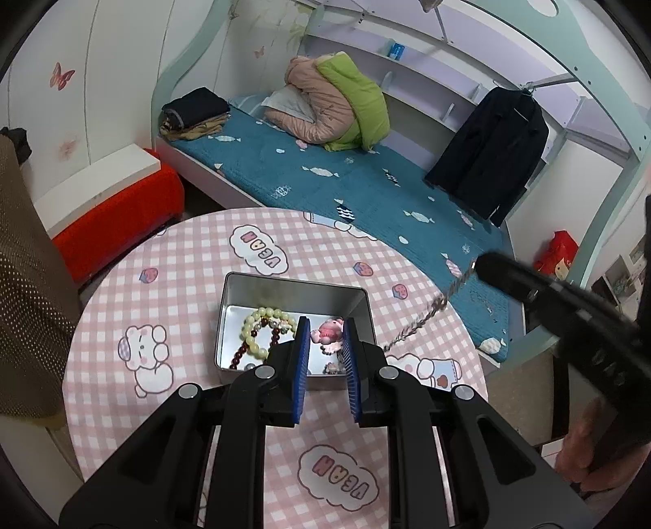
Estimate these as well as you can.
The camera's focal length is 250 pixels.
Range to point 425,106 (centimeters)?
130.4
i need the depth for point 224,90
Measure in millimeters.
1179
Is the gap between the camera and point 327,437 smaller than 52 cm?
Yes
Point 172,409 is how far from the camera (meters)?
0.054
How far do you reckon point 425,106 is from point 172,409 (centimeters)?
177.6
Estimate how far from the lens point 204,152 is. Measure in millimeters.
914
